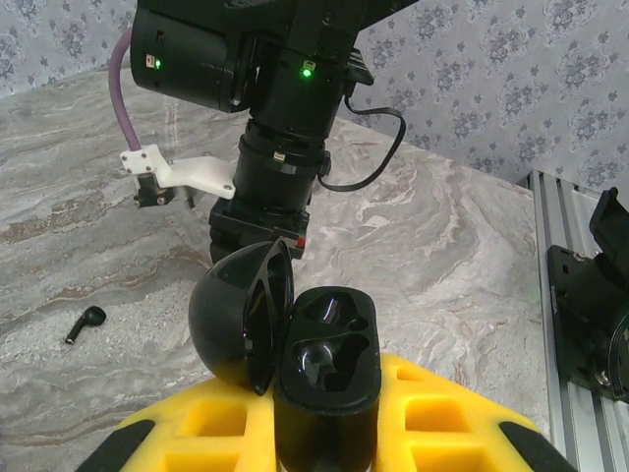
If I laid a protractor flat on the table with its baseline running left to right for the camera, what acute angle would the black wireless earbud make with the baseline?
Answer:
about 54°
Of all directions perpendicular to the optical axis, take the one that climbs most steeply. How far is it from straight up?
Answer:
about 42°
